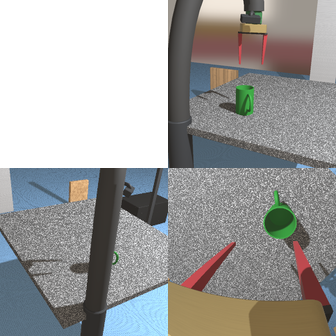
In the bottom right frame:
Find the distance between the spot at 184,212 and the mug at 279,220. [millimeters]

375 mm

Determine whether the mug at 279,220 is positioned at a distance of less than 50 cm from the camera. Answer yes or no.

yes

